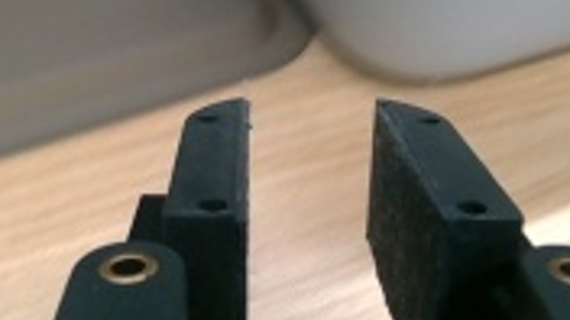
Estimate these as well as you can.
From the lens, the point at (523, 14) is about 17.5 centimeters away.
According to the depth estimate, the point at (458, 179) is 8.3 centimeters from the camera.
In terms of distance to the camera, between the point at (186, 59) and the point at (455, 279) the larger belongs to the point at (186, 59).
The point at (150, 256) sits 7.1 centimeters from the camera.
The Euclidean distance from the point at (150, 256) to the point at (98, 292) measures 0.7 centimeters.
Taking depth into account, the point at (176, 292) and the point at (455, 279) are 3.0 centimeters apart.
